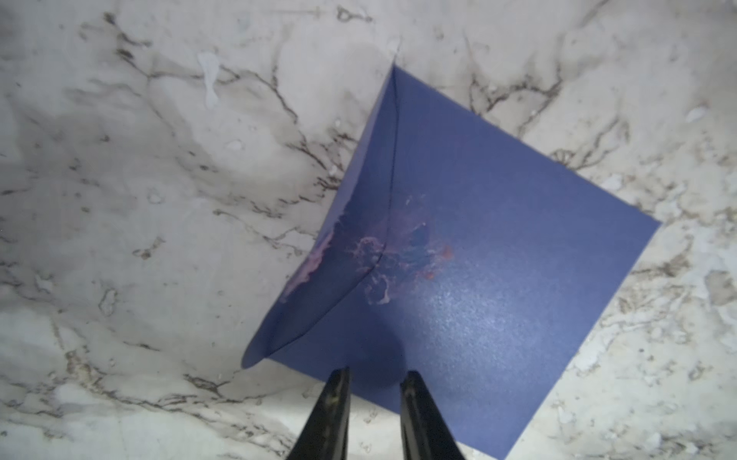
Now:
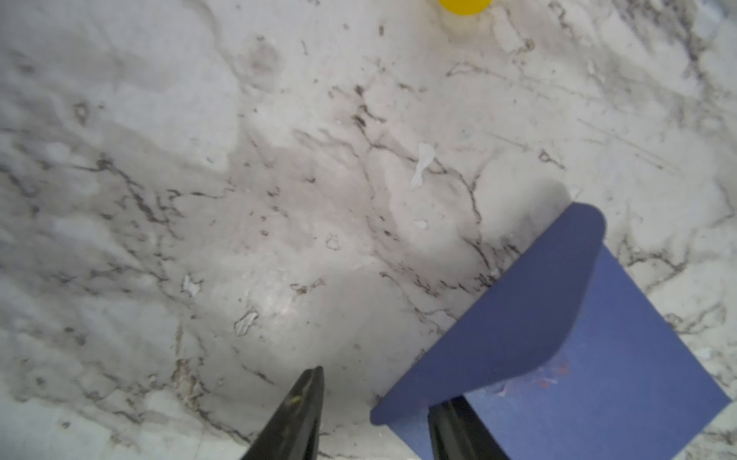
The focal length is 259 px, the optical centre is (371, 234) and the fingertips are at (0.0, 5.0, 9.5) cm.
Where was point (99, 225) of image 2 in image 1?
out of view
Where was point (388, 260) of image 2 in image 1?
[217, 196]
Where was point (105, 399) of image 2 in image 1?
[23, 404]
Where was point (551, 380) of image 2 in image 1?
[438, 269]
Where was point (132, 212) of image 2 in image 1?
out of view
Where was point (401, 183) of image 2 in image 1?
[196, 108]
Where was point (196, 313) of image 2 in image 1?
[61, 306]
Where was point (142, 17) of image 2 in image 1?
out of view
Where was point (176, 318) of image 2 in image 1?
[46, 316]
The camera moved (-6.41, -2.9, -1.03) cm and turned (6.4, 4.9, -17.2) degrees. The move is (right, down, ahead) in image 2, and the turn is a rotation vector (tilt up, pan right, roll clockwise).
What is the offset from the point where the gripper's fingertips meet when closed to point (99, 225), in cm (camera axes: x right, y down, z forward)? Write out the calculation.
In image 1: out of view, so can't triangulate
Depth ~ 9.2 cm
Right of the camera = (x - centre x) * depth / focal length = (99 - 371) * 9.2 / 259 = -9.7 cm
Down from the camera = (y - centre y) * depth / focal length = (225 - 234) * 9.2 / 259 = -0.3 cm
From the fingertips = (right, down, depth) - fingertips = (-9.7, -0.3, 9.2) - (0.0, 5.0, 9.5) = (-9.7, -5.3, -0.3) cm
Is that point where the fingertips would close? no
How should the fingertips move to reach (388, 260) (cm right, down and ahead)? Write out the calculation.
In image 1: (217, 196)
Lens distortion: small
Without the rotation = (217, 196) rotated by (-6.4, -4.9, 17.2) degrees = (204, 175)
Parallax in x = 204 - 388 = -184 px
Pixels from centre = 204 - 371 = -167 px
Depth = (focal length * move right - pixels from centre * move ahead) / parallax = (259 * (-6.41) - (-167) * (-1.03)) / (-184) = (-1660.19 - 172.01) / (-184) = -1832.2 / (-184) = 10.0 cm
Right of the camera = (x - centre x) * depth / focal length = (388 - 371) * 10.0 / 259 = 0.7 cm
Down from the camera = (y - centre y) * depth / focal length = (260 - 234) * 10.0 / 259 = 1.0 cm
From the fingertips = (right, down, depth) - fingertips = (0.7, 1.0, 10.0) - (0.0, 5.0, 9.5) = (0.7, -4.0, 0.5) cm
Is that point where the fingertips would close? no
